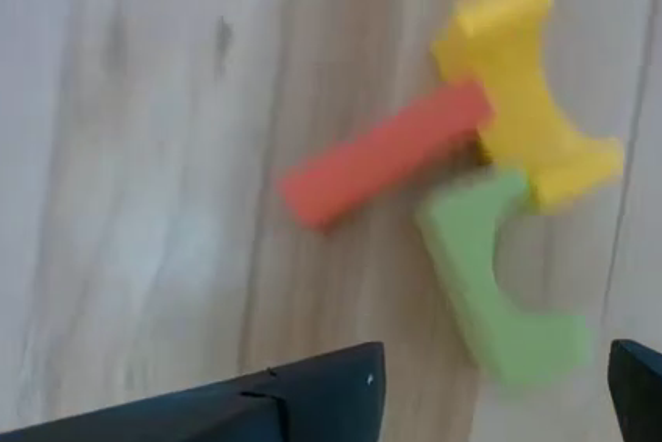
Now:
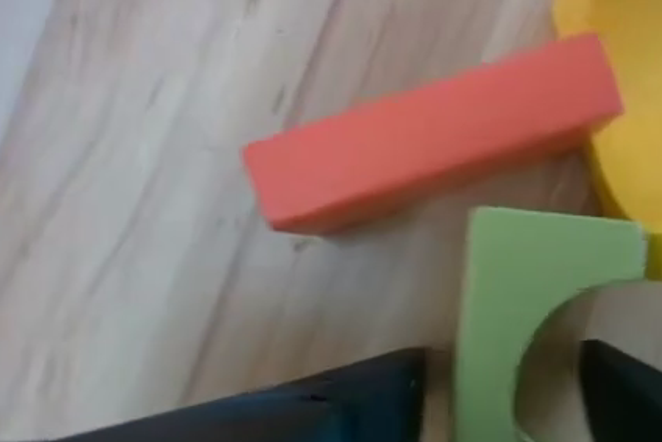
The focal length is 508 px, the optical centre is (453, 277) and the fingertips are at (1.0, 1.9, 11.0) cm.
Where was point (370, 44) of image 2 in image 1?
[313, 91]
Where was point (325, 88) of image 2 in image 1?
[289, 127]
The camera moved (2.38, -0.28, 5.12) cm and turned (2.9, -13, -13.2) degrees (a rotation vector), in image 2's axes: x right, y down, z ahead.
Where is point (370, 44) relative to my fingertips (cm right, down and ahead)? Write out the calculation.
Same point in image 1: (313, 91)
Lens distortion: small
Corrected for the turn = (313, 91) rotated by (-2.9, 13, 13.2) degrees = (473, 111)
Parallax in x = 473 - 370 = 103 px
Pixels from centre = 473 - 453 = 20 px
Depth = (focal length * move right - pixels from centre * move ahead) / parallax = (508 * 2.38 - 20 * 5.12) / 103 = (1209.04 - 102.4) / 103 = 1106.64 / 103 = 10.7 cm
Right of the camera = (x - centre x) * depth / focal length = (370 - 453) * 10.7 / 508 = -1.7 cm
Down from the camera = (y - centre y) * depth / focal length = (44 - 277) * 10.7 / 508 = -4.9 cm
From the fingertips = (right, down, depth) - fingertips = (-1.7, -4.9, 10.7) - (1.0, 1.9, 11.0) = (-2.7, -6.8, -0.3) cm
Between the fingers? no
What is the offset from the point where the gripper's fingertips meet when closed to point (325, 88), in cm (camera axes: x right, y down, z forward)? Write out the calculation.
Same point in image 1: (289, 127)
Lens distortion: small
Corrected for the turn = (289, 127) rotated by (-2.9, 13, 13.2) degrees = (443, 141)
Parallax in x = 443 - 325 = 118 px
Pixels from centre = 443 - 453 = -10 px
Depth = (focal length * move right - pixels from centre * move ahead) / parallax = (508 * 2.38 - (-10) * 5.12) / 118 = (1209.04 - (-51.2)) / 118 = 1260.24 / 118 = 10.7 cm
Right of the camera = (x - centre x) * depth / focal length = (325 - 453) * 10.7 / 508 = -2.7 cm
Down from the camera = (y - centre y) * depth / focal length = (88 - 277) * 10.7 / 508 = -4.0 cm
From the fingertips = (right, down, depth) - fingertips = (-2.7, -4.0, 10.7) - (1.0, 1.9, 11.0) = (-3.7, -5.9, -0.3) cm
Between the fingers? no
